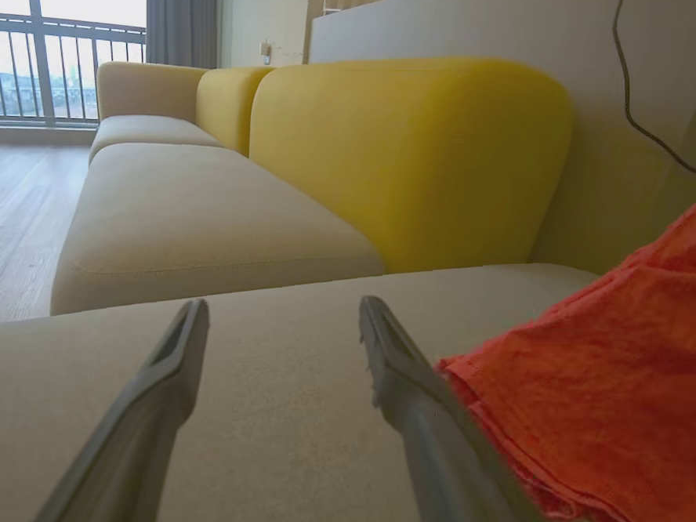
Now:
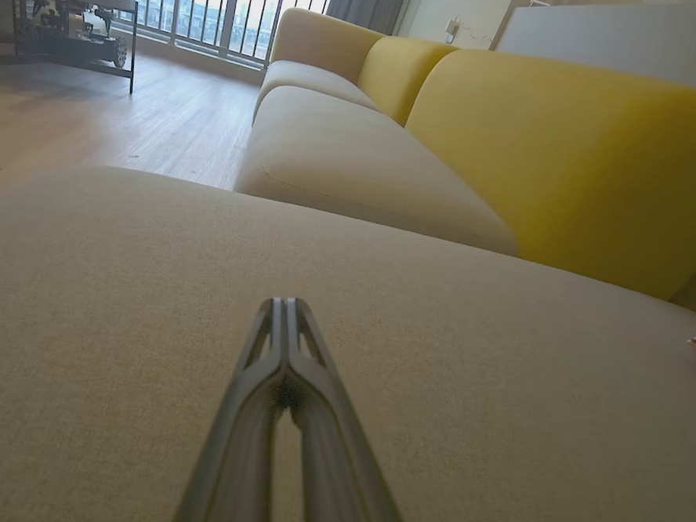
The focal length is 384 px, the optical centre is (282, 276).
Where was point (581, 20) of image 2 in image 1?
[370, 19]
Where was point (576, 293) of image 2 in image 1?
[441, 308]
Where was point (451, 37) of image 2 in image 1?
[268, 58]
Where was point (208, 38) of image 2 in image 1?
[29, 111]
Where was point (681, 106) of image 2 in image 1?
[474, 79]
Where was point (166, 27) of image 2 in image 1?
out of view
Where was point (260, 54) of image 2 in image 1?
[91, 114]
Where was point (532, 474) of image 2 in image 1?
out of view
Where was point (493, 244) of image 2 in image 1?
[355, 261]
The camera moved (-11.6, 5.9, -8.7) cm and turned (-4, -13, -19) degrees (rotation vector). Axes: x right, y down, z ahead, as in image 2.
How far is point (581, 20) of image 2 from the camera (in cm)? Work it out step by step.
In image 1: (370, 19)
Lens distortion: too large to triangulate
Depth ~ 119.8 cm
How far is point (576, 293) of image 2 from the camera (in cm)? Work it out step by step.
In image 1: (441, 308)
Lens distortion: small
Without the rotation = (441, 308) rotated by (4, 13, 19) degrees = (534, 355)
Parallax in y = 355 - 293 = 62 px
Pixels from centre = 355 - 276 = 79 px
Depth = (focal length * move down - pixels from centre * move ahead) / parallax = (384 * 5.9 - 79 * (-8.7)) / 62 = (2265.6 - (-687.3)) / 62 = 2952.9 / 62 = 47.6 cm
